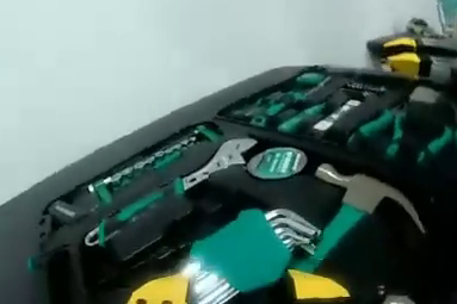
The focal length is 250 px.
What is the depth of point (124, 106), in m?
0.56
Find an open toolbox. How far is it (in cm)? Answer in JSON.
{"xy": [144, 230], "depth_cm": 18.8}
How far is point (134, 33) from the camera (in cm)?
50.9
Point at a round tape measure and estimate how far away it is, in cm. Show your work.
Location: (277, 162)
Edge pixels: (247, 163), (306, 163)
Span in the image = 306 - 247 = 59 px
Physical span: about 5.5 cm
Distance = focal length * physical span / span in the image = 250 * 5.5 / 59 = 23.3 cm
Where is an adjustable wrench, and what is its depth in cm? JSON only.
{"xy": [226, 155], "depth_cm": 26.6}
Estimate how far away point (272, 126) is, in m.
0.31
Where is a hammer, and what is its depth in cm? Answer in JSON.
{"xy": [365, 197], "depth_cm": 16.3}
